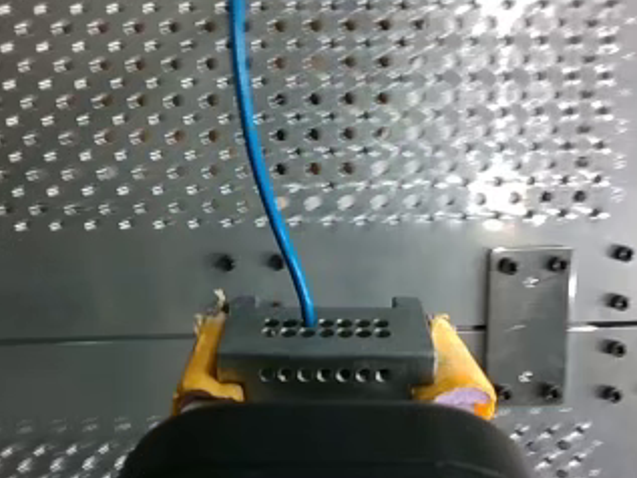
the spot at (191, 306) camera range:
36.6 cm
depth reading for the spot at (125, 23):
34.1 cm
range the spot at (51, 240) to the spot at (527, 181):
28.5 cm
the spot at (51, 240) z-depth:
35.6 cm
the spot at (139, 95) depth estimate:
34.8 cm
